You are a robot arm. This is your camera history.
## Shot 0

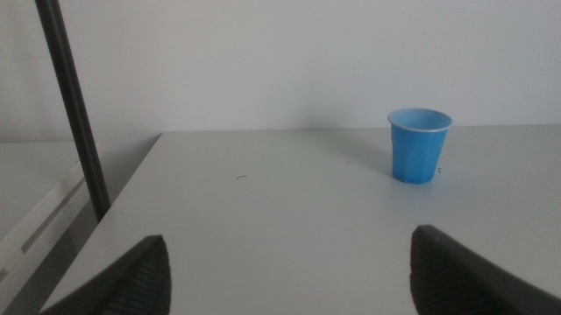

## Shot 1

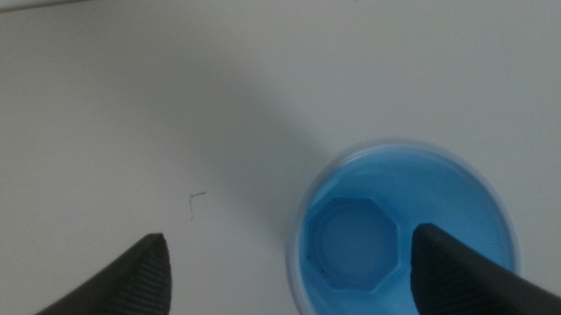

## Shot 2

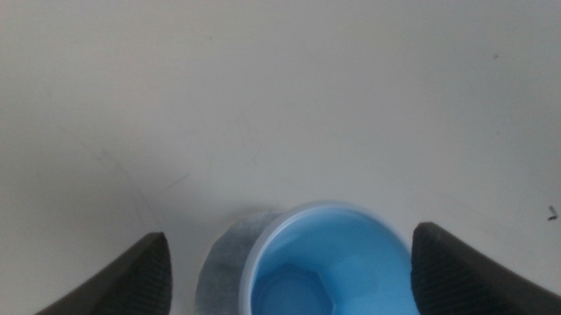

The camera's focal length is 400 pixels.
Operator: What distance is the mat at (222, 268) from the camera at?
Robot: Its depth is about 7.9 inches.
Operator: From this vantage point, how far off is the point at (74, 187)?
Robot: Looks like 8.1 inches.
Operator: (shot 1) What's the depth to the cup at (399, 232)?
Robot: That's 7.7 inches.
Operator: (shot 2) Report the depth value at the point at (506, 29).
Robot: Depth: 13.4 inches.
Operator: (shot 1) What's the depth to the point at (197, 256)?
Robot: It's roughly 7.5 inches from the lens.
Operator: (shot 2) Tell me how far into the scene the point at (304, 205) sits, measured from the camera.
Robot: The camera is 8.6 inches from the point at (304, 205).
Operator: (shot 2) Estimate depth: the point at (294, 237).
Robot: It's 7.4 inches away.
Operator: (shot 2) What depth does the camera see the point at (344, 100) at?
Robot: About 10.4 inches from the camera.
